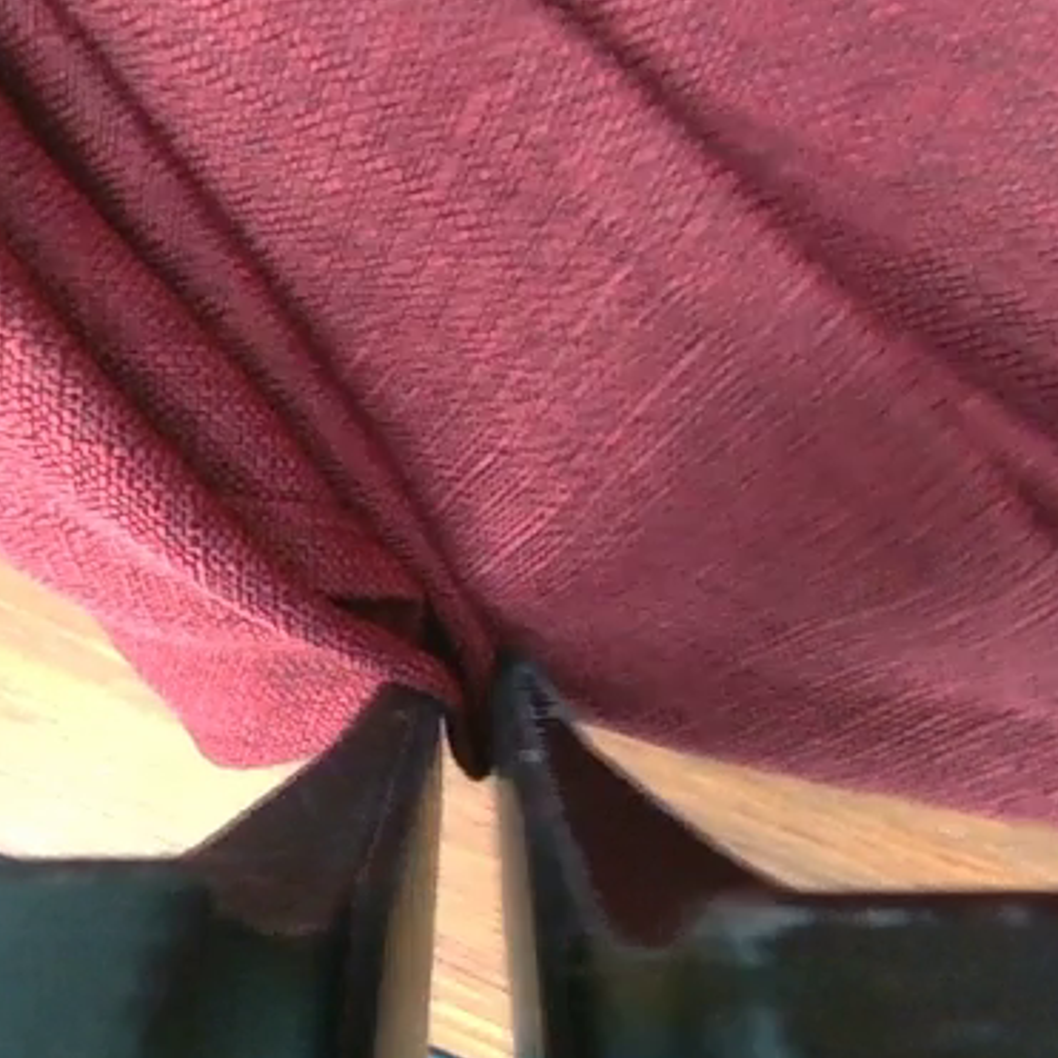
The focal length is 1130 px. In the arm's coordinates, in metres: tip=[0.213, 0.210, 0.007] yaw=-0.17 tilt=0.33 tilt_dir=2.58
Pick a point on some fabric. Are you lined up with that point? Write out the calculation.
Fabric: pixel (771, 283)
Spot straight below the gripper: (468, 677)
Offset right in the image ~ 0.029 m
Offset up in the image ~ 0.068 m
Image right, in the arm's axes = (cos(yaw), sin(yaw)) = (cos(-0.17), sin(-0.17)) = (0.986, -0.169)
Image up, in the arm's axes = (-sin(yaw), cos(yaw)) = (0.169, 0.986)
Move = offset right * image right + offset up * image up = 0.029 * (0.986, -0.169) + 0.068 * (0.169, 0.986) = (0.040, 0.062) m
Target = tip + move = (0.213, 0.210) + (0.040, 0.062) = (0.253, 0.272) m
Length of the move = sqrt(0.040**2 + 0.062**2) = 0.074 m
Lined up (within 0.02 m)? 0.074 >= 0.02, so no
